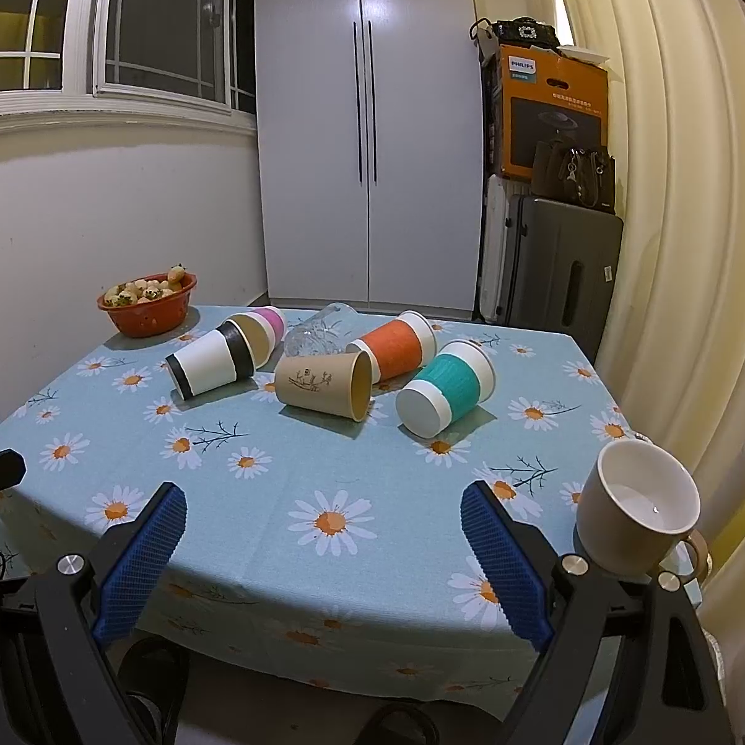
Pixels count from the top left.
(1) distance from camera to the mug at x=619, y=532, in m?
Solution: 0.178
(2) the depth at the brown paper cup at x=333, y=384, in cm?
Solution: 35.7
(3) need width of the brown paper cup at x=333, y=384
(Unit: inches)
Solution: 2.2
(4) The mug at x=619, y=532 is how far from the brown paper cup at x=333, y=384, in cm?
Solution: 27.5
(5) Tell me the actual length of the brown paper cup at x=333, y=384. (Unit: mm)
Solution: 100
